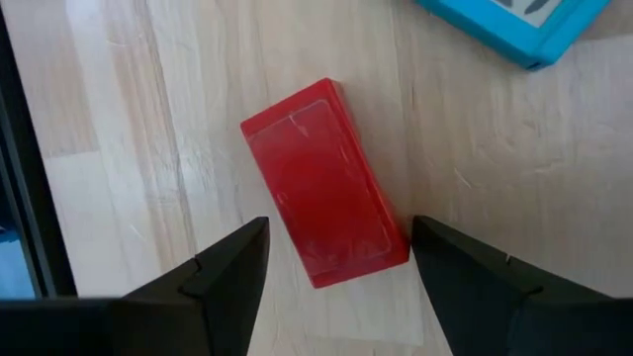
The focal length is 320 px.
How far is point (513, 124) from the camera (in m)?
0.093
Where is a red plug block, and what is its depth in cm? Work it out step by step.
Location: (350, 241)
Endpoints: (286, 99), (364, 274)
Size in the image = sqrt((364 - 286)^2 + (274 - 99)^2) = 192 px
Real size: about 5.8 cm
Depth = focal length * real size / size in the image = 320 * 5.8 / 192 = 9.7 cm
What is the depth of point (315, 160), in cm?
9.6
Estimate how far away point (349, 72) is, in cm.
10.6
